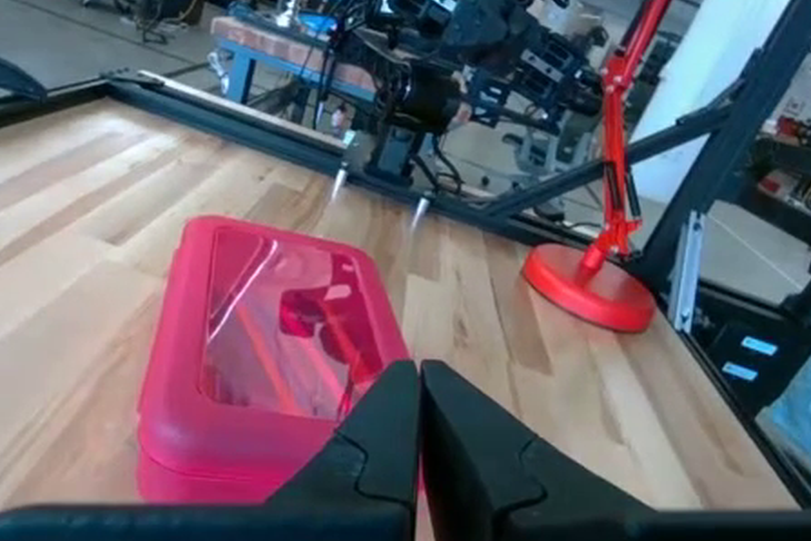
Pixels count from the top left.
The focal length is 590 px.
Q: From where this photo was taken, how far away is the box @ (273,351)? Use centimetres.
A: approx. 35.9 centimeters
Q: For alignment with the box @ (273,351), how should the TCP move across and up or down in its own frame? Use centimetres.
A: 7.0 centimeters left / 10.2 centimeters down
